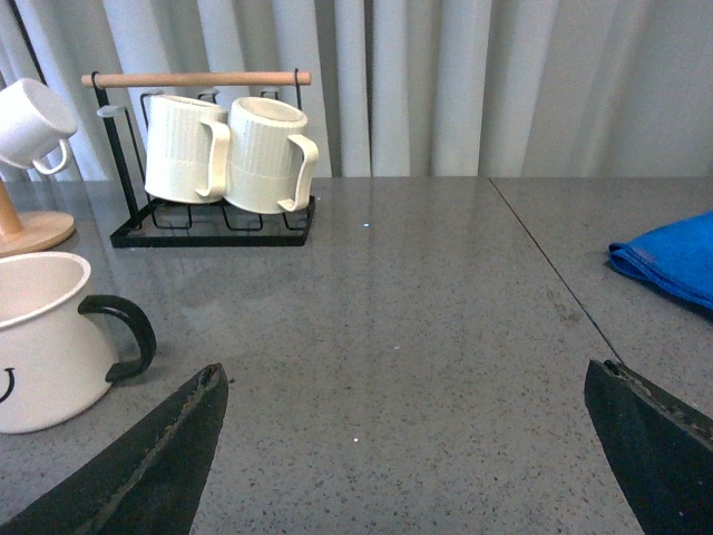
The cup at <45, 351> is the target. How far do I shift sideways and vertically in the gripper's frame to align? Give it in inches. left: 7.5 inches, then down: 3.9 inches
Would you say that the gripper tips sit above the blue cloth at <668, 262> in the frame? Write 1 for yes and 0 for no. 0
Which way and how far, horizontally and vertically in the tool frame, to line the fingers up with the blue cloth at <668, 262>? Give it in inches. right: 11.6 inches, then down: 5.3 inches
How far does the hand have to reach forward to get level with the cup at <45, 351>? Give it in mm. 123 millimeters
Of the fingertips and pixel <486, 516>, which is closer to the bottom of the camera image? pixel <486, 516>
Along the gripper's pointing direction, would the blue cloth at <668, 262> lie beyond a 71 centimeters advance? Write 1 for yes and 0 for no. 0
